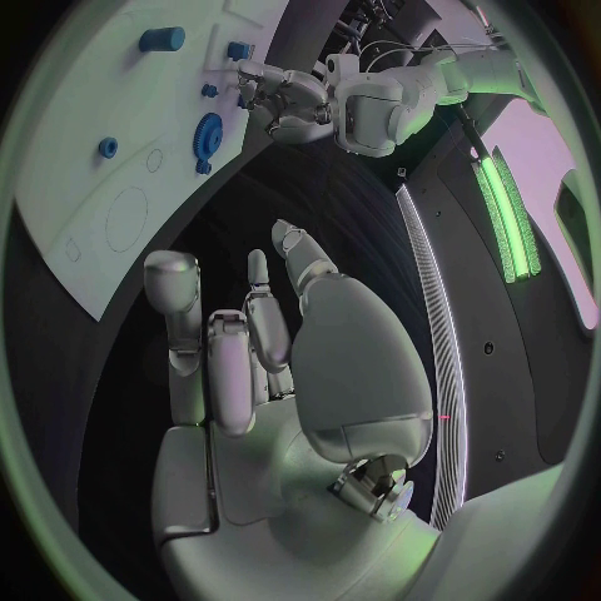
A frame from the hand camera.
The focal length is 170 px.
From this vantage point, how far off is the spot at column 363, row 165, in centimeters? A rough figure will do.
221 centimeters
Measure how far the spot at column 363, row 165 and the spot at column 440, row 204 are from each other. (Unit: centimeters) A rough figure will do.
125 centimeters
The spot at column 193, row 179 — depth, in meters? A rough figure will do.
0.22 meters
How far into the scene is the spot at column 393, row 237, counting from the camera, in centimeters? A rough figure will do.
155 centimeters
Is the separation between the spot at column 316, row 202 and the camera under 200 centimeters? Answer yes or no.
yes
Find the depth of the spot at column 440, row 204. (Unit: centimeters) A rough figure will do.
154 centimeters
